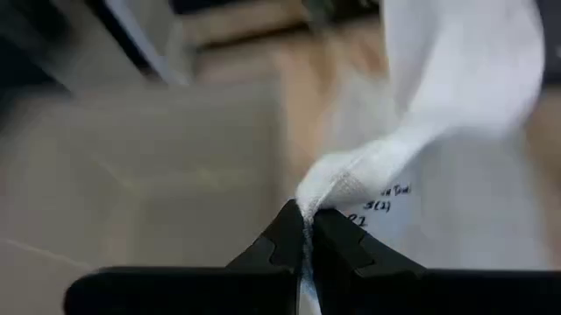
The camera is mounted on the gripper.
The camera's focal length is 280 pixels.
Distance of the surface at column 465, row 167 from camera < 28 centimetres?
No.
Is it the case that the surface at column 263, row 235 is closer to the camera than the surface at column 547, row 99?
Yes.
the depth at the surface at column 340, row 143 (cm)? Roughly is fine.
47 centimetres.
